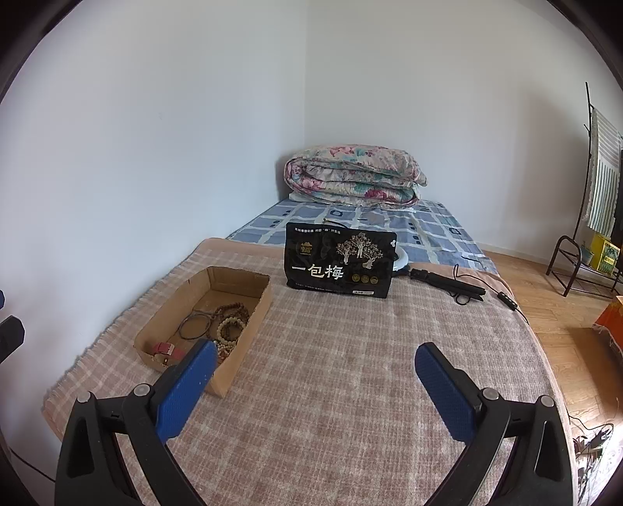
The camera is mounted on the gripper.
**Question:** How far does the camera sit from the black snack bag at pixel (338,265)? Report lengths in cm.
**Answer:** 51.2

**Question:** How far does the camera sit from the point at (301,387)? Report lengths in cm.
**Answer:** 32.5

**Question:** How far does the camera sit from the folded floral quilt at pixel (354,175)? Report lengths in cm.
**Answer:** 115.1

